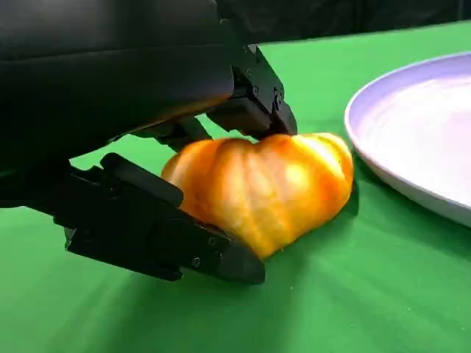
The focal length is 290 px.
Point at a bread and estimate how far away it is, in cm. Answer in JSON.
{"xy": [268, 187], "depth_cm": 12.4}
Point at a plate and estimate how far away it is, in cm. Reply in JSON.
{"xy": [419, 132], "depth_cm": 19.0}
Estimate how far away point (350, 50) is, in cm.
40.6
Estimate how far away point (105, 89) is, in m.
0.059
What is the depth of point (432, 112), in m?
0.205
